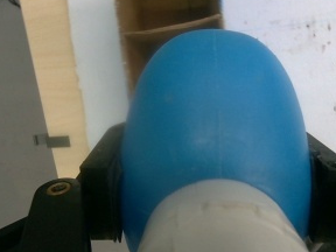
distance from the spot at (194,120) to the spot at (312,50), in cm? Between the spot at (194,120) and the spot at (312,50), the distance is 39.5 cm.
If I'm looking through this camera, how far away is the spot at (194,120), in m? Measured from the camera, the spot at (194,120) is 0.071 m away.
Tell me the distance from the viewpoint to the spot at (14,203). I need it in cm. The range from the camera to the spot at (14,203) is 125.7 cm.
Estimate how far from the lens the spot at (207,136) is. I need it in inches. The distance from the camera to the spot at (207,136) is 2.7 in.
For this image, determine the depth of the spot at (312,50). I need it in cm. Relative to the camera, the spot at (312,50) sits at a depth of 38.1 cm.
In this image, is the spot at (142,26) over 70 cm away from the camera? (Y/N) N.
